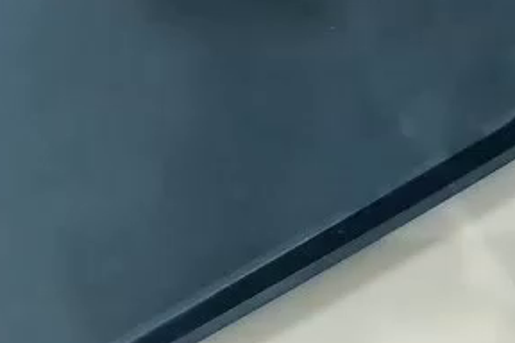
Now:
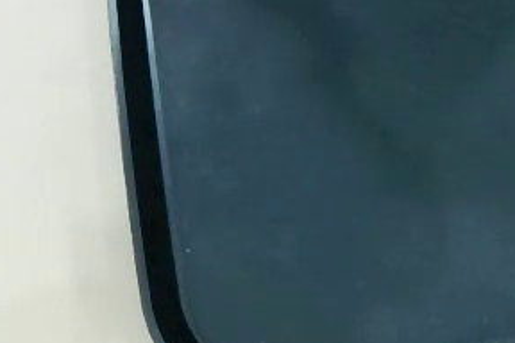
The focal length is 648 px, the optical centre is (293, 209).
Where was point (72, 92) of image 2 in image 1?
out of view
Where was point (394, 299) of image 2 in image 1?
[72, 295]
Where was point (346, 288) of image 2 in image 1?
[29, 299]
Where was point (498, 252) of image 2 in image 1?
[156, 214]
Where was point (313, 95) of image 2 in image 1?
out of view
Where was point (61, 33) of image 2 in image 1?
out of view
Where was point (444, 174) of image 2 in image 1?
[84, 156]
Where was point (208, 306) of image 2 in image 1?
out of view
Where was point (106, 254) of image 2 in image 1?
out of view
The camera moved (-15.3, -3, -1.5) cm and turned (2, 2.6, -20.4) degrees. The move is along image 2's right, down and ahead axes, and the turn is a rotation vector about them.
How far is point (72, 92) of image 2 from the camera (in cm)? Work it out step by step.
Match in image 1: out of view, so can't triangulate
Depth by eye: about 28.6 cm
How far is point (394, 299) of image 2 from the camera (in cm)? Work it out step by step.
Match in image 1: (72, 295)
Lens distortion: too large to triangulate
Depth by eye: about 26.6 cm
